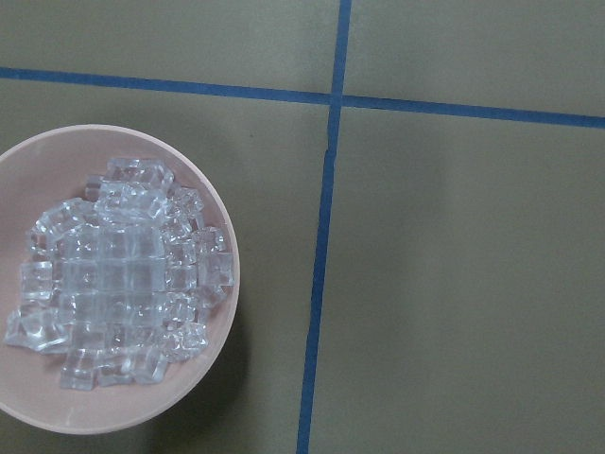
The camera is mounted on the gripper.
<question>How far away from the viewer does the spot at pixel <178, 308> sit?
(1) 19.3 cm
(2) 32.8 cm
(3) 11.4 cm</question>
<answer>(2)</answer>
<question>I need to know if the spot at pixel <548, 290> is closer than 16 cm to the camera.
(1) No
(2) Yes</question>
<answer>(1)</answer>
<question>Give the depth of the spot at pixel <378, 280> relative to the camera.
(1) 76.5 cm
(2) 37.8 cm</question>
<answer>(2)</answer>
<question>I'm wondering how far the spot at pixel <295, 423> is from the spot at pixel <293, 113>.
(1) 15.6 cm
(2) 26.9 cm</question>
<answer>(2)</answer>
<question>Checking: how far is the spot at pixel <114, 71> from my camera right now?
(1) 199.9 cm
(2) 39.7 cm
(3) 116.6 cm
(4) 68.0 cm</question>
<answer>(2)</answer>
<question>The spot at pixel <542, 194> from the spot at pixel <378, 280>, distance?
(1) 16.1 cm
(2) 30.5 cm</question>
<answer>(1)</answer>
<question>Distance of the spot at pixel <295, 423> from the lens?
(1) 19.2 cm
(2) 71.5 cm
(3) 37.1 cm</question>
<answer>(3)</answer>
<question>Could you estimate how far the spot at pixel <542, 194> is from the camera?
(1) 37.9 cm
(2) 154.0 cm
(3) 76.4 cm</question>
<answer>(1)</answer>
